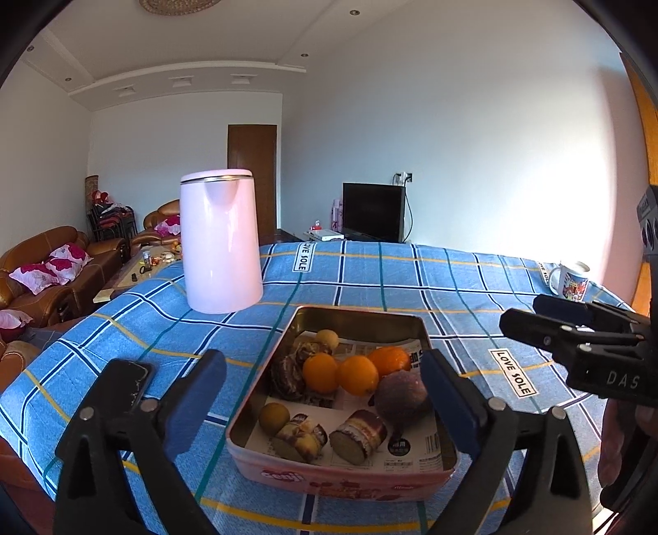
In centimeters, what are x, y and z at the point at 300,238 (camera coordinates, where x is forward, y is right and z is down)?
(371.2, -31.5, -65.0)

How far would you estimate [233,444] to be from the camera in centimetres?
12.1

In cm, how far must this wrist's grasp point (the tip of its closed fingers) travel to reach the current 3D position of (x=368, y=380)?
9.1

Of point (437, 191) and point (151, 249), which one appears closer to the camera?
point (437, 191)

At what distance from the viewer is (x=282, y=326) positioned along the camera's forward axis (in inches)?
13.17

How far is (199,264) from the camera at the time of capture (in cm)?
34.2

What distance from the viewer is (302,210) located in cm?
353.7

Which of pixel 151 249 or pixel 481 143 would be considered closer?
pixel 481 143

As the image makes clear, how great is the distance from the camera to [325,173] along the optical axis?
109.70 inches

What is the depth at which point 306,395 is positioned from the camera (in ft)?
0.722

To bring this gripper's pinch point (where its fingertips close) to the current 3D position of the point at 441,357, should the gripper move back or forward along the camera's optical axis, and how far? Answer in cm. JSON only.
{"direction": "back", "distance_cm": 3.4}

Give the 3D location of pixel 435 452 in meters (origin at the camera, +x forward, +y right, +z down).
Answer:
(0.149, 0.089, 0.134)

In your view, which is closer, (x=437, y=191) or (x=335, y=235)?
(x=437, y=191)

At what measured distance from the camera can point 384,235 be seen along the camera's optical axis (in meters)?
1.825

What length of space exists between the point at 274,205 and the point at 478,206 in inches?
147.07

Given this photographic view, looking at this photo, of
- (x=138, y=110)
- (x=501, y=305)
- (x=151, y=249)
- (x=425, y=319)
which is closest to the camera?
(x=425, y=319)

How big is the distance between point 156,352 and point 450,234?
5.399 feet

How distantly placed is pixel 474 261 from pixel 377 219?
4.737 feet

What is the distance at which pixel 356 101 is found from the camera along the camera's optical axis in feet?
6.564

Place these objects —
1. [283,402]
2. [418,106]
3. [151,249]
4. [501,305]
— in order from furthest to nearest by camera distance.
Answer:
[151,249], [418,106], [501,305], [283,402]

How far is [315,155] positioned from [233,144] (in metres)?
1.729

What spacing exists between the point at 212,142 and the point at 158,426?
14.521 feet

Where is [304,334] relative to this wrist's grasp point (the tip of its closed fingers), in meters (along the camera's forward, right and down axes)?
(0.176, -0.021, 0.031)

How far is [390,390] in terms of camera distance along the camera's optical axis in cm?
17.5

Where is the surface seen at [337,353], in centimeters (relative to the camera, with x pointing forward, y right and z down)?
(28.4, 1.8, 8.3)

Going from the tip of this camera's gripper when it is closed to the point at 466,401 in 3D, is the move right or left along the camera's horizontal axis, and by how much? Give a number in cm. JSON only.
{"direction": "right", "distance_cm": 5.0}

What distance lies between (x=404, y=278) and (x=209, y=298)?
13.77 inches
